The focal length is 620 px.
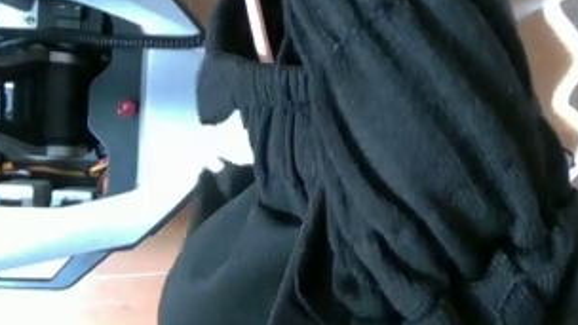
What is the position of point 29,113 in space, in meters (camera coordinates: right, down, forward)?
(-0.409, -0.079, 1.032)

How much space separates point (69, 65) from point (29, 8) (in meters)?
0.106

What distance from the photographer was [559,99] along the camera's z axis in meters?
1.303

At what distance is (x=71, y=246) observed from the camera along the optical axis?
1.013 metres

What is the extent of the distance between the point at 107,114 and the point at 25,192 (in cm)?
20.2

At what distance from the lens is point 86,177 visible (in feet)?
3.675

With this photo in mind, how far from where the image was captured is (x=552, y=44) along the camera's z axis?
129.7 cm

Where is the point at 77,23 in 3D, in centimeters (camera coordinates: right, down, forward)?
(-33.3, -22.1, 101.8)

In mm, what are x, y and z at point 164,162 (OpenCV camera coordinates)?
(-195, 0, 1016)

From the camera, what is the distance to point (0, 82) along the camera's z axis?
999 mm

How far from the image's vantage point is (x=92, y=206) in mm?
1013

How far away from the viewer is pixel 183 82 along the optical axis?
3.307 feet

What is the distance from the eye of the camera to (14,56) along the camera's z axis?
1023 millimetres

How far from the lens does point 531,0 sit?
1256 mm
